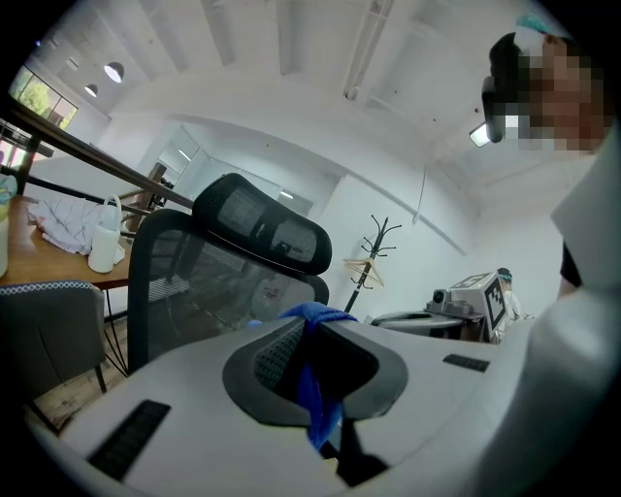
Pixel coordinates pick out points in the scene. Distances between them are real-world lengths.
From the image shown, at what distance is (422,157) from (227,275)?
2.699 meters

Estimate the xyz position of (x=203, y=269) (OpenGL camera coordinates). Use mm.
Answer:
(-231, -52, -278)

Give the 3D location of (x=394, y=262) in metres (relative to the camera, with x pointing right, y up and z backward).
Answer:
(1.015, -0.203, -1.594)

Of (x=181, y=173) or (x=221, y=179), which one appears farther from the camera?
(x=181, y=173)

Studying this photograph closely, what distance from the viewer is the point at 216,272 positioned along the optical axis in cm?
29.8

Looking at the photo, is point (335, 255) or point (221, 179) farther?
point (335, 255)

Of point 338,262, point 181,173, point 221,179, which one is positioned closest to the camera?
point 221,179

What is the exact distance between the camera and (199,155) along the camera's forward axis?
9.897ft

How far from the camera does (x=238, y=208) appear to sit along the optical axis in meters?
0.303

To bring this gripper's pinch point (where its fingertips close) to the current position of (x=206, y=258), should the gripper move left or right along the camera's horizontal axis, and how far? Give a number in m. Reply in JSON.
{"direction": "left", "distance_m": 0.233}

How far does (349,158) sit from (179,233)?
183.6 cm

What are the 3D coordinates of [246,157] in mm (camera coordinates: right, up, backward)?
(-1631, 2312, -3351)

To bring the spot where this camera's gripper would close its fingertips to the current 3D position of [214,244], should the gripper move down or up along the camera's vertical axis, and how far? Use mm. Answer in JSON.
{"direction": "up", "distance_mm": 56}

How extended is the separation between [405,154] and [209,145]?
4.485 m

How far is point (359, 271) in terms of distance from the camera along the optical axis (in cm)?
136.4

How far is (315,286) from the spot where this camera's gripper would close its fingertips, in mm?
360

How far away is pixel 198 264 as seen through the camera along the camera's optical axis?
27.1cm

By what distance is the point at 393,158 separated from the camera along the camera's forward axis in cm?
162.6

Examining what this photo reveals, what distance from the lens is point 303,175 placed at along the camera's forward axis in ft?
11.443

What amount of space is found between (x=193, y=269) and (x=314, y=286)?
339 millimetres

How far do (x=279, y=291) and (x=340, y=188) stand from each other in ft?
4.909

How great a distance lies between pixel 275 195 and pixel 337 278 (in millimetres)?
2756

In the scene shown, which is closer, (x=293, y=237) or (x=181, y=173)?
(x=293, y=237)

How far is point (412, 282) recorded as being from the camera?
5.275 ft

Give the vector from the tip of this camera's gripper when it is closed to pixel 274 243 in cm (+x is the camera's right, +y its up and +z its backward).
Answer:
(-9.8, 6.0, -26.2)

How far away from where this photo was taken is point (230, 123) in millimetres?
1504

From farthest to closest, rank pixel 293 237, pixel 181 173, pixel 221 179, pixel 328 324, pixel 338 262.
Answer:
pixel 181 173 > pixel 338 262 > pixel 293 237 > pixel 221 179 > pixel 328 324
